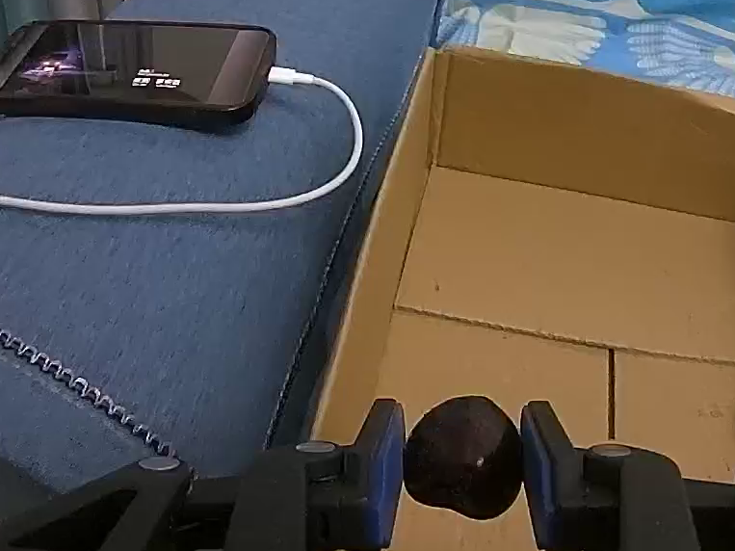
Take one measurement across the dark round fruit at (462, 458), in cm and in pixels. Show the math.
Actual size ≈ 2.4 cm
Opposite edges: (462, 397), (462, 514)
Size in pixels = 514 - 397 = 117 px
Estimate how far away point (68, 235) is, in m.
0.27
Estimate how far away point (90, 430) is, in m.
0.23
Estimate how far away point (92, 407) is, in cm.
23.7
